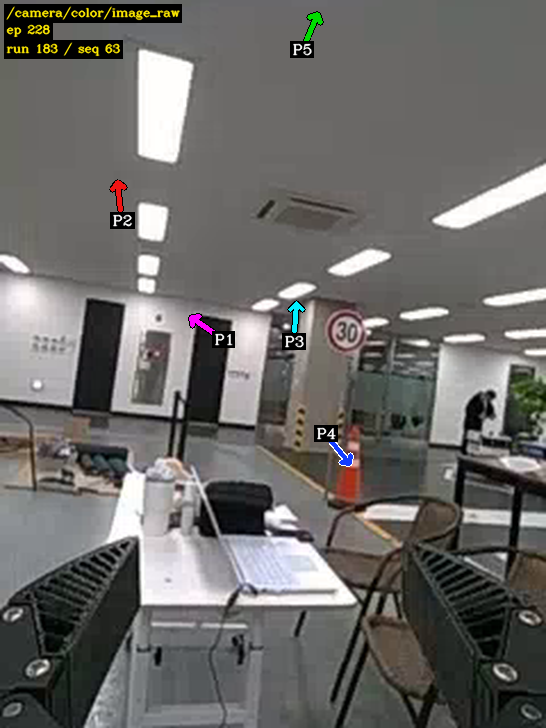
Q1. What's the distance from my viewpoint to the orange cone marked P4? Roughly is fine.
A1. Depth: 5.0 m.

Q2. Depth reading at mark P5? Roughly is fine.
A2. It's 2.0 m away.

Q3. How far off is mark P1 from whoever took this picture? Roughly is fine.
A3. Estimated at 9.5 m.

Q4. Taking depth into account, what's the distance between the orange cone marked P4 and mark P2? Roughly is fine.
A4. Roughly 3.4 m in a straight line.

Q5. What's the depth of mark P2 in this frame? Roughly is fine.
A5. It's roughly 4.1 m from the lens.

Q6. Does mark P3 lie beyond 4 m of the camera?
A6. yes

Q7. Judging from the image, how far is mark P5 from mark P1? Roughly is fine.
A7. approx 7.7 m

